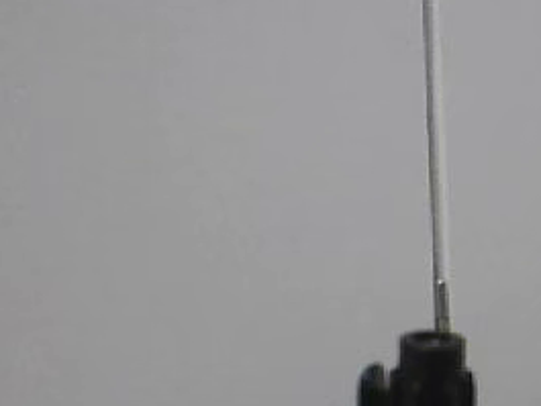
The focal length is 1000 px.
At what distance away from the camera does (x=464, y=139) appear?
0.30 meters

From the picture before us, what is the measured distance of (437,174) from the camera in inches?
11.53

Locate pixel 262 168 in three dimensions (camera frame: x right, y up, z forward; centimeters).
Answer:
(-0.2, 0.9, 26.0)

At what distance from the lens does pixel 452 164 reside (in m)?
0.30

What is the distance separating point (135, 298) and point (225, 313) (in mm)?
25

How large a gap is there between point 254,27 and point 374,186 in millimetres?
56

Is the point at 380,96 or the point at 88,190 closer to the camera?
the point at 88,190

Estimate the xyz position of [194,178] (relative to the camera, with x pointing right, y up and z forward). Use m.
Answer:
(-0.018, 0.006, 0.249)

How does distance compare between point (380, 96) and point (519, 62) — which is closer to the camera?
point (380, 96)

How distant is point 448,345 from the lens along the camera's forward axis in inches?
4.48

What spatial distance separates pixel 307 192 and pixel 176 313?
48 millimetres

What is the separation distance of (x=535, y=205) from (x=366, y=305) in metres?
0.07

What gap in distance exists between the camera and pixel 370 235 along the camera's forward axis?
0.921ft

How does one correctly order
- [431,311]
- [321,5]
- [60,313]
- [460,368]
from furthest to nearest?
[431,311] > [321,5] > [60,313] > [460,368]

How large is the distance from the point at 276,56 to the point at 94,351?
8.6 cm

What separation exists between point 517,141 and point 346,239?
0.236ft

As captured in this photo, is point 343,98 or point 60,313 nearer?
point 60,313

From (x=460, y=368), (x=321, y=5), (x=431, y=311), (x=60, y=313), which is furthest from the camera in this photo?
(x=431, y=311)

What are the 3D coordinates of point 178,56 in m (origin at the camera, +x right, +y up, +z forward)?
(-0.021, 0.034, 0.244)

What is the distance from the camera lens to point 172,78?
0.801ft

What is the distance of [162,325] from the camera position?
248 mm

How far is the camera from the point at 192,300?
25.2 cm

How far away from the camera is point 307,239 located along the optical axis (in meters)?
0.27
